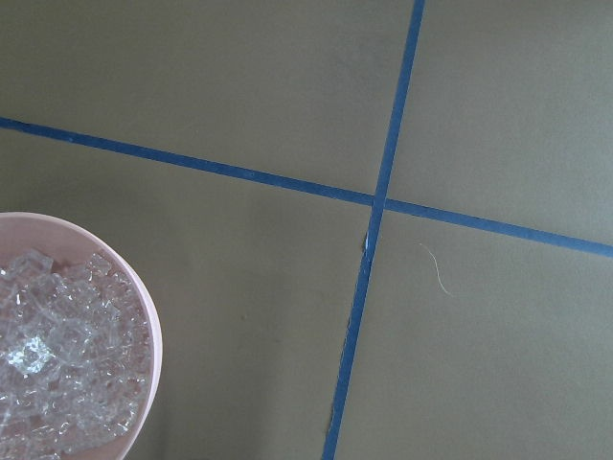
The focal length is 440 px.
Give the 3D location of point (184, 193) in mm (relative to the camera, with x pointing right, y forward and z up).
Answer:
(-111, 400, 32)

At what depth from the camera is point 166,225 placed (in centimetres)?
39.6

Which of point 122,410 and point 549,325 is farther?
point 549,325

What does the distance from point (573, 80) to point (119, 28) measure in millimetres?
431

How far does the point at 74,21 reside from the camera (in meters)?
0.42

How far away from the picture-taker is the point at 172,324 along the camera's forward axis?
384 mm

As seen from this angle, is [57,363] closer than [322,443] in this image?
Yes

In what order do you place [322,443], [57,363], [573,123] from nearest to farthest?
[57,363] < [322,443] < [573,123]

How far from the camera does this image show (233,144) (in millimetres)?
406

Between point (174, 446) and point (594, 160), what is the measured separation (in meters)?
0.45

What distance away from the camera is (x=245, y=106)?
0.41 metres

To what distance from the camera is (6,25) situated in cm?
42.1

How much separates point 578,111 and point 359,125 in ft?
0.67

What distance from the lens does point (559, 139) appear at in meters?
0.41

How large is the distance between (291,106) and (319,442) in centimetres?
29.6

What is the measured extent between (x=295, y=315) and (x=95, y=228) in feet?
0.64

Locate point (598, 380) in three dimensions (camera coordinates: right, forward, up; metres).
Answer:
(0.250, 0.380, -0.131)

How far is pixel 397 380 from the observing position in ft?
1.25

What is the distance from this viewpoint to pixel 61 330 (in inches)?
13.20

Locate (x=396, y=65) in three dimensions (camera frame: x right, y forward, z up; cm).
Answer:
(8.3, 41.5, 15.3)

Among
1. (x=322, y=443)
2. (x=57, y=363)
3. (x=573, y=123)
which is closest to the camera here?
(x=57, y=363)

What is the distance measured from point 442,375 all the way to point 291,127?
0.26 metres

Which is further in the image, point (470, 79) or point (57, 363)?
point (470, 79)
